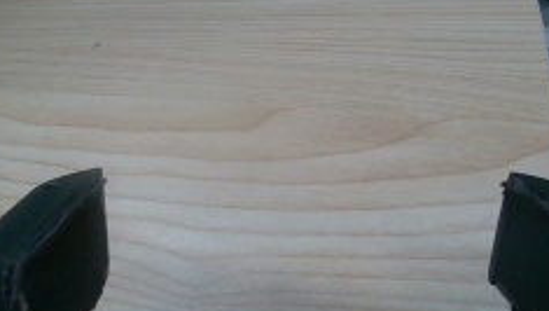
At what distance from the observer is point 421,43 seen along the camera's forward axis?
8.06 inches

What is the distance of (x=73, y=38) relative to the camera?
9.30 inches

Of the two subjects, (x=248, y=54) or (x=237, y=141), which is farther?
(x=248, y=54)

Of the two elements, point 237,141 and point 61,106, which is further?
point 61,106

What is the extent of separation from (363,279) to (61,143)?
119mm

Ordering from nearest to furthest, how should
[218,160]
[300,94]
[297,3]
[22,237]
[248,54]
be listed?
[22,237] < [218,160] < [300,94] < [248,54] < [297,3]

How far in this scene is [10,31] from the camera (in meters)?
0.248

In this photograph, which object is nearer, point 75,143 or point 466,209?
point 466,209

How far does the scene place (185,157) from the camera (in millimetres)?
172

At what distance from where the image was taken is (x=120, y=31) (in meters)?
0.235

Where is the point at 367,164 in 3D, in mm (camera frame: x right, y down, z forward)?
(29, 3, 162)

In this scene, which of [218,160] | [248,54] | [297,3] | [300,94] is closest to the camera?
[218,160]

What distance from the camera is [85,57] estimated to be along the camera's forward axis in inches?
8.79

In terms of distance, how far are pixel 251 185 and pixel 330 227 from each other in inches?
1.17

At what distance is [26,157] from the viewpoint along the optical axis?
0.590 ft

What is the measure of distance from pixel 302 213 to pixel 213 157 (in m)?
0.039

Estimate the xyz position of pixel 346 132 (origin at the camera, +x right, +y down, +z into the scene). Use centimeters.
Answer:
(2.4, -0.8, 17.3)

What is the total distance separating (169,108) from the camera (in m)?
0.192

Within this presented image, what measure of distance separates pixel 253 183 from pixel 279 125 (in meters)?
0.028

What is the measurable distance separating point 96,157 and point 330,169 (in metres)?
0.082

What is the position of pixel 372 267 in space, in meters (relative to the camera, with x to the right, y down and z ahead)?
(0.026, 0.030, 0.135)

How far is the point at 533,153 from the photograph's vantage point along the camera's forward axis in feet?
0.522

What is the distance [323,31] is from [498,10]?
7.2cm
